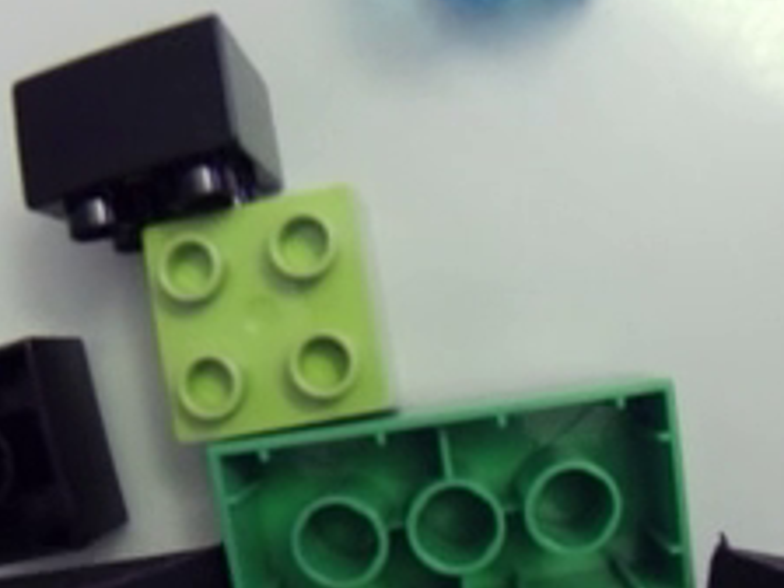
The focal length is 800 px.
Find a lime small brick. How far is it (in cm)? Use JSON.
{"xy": [271, 309], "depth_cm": 10.5}
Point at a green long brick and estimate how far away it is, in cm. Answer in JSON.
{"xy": [456, 519], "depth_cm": 10.8}
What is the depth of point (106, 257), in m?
0.124
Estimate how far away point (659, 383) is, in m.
0.103
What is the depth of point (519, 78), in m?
0.125
